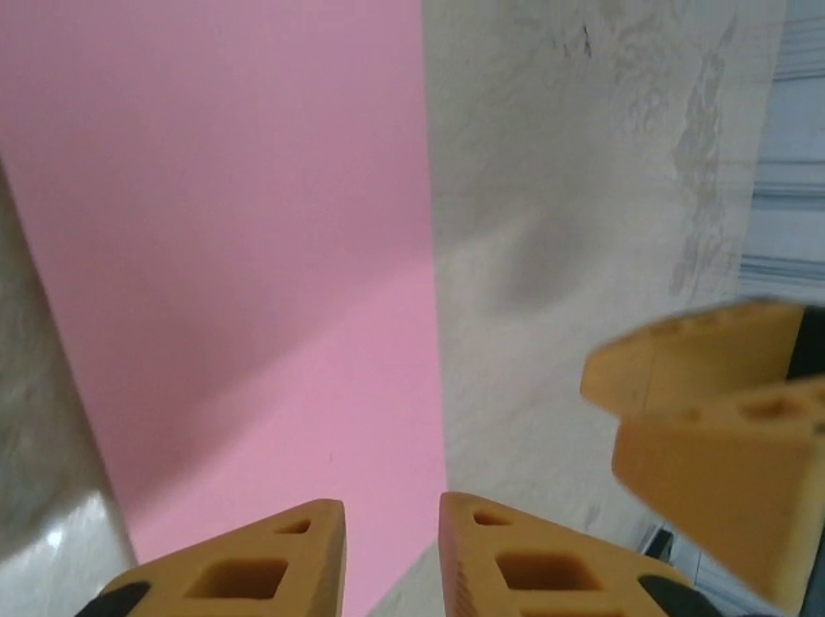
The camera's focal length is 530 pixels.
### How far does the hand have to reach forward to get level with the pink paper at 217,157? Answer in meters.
around 0.033 m

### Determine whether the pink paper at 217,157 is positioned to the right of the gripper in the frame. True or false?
false

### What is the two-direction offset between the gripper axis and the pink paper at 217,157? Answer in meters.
0.032 m to the left / 0.056 m up

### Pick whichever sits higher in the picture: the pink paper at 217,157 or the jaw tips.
the pink paper at 217,157

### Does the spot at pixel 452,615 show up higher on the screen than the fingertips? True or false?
false

